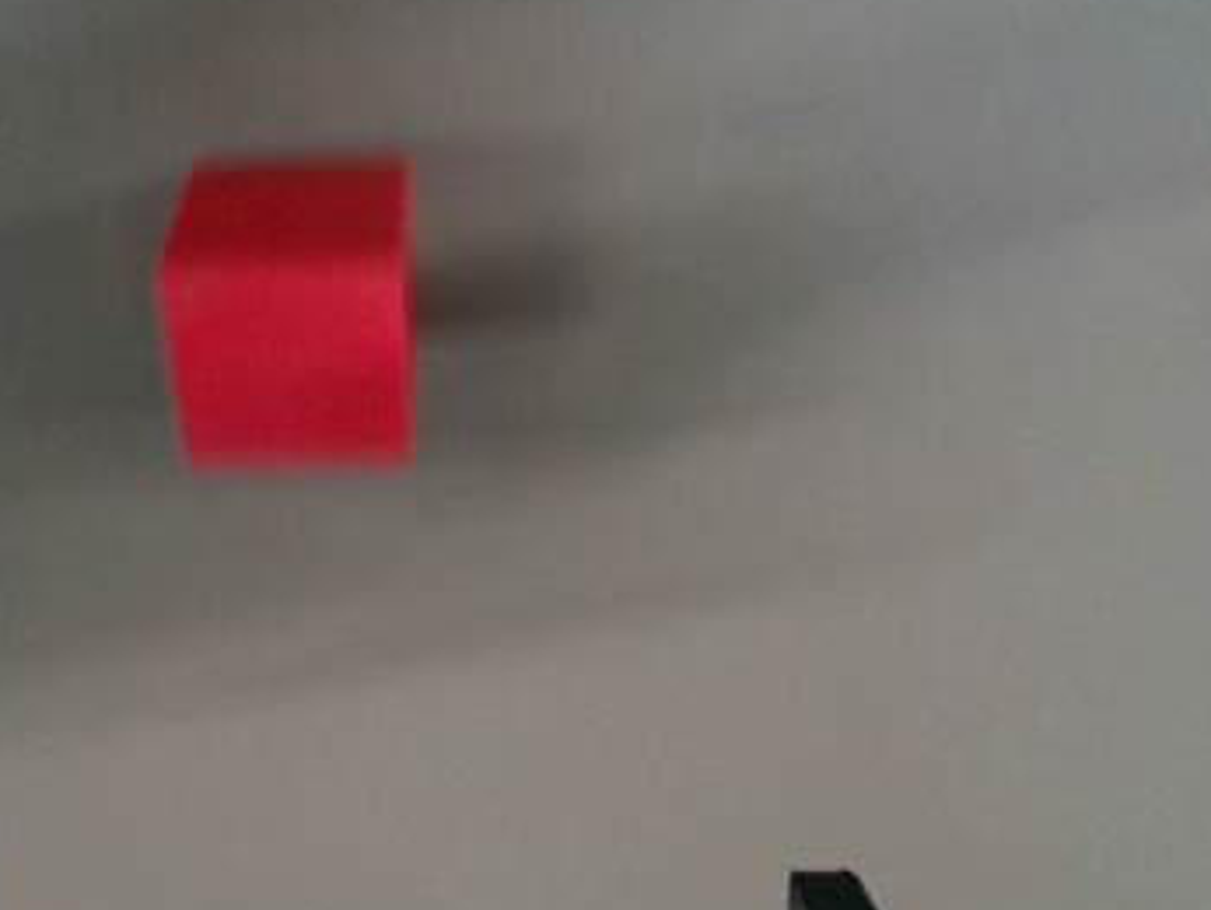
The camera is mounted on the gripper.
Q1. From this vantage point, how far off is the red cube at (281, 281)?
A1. Its depth is about 19.4 centimeters.

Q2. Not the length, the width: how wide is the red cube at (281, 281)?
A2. My estimate is 3.6 centimeters.

